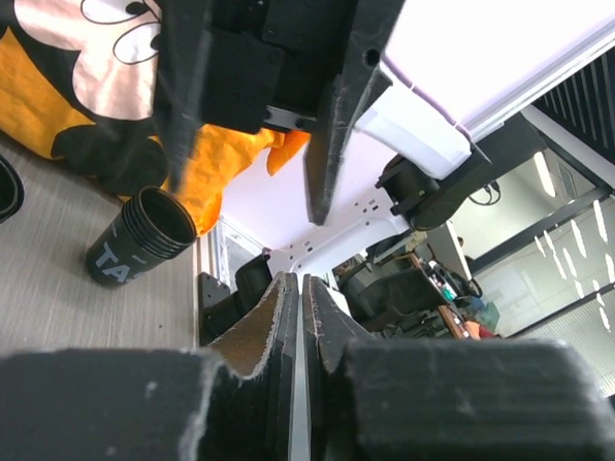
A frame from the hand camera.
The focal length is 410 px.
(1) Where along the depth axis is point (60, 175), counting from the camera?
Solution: 55.7 centimetres.
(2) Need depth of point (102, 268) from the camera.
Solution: 48.6 centimetres.
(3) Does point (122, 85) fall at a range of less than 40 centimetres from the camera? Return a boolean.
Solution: False
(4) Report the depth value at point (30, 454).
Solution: 2.9 centimetres.
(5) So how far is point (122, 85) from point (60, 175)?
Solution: 16.6 centimetres.
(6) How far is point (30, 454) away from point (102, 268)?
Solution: 51.1 centimetres.
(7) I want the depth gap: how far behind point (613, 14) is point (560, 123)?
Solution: 315.7 centimetres.
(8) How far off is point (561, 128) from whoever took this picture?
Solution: 389.5 centimetres.
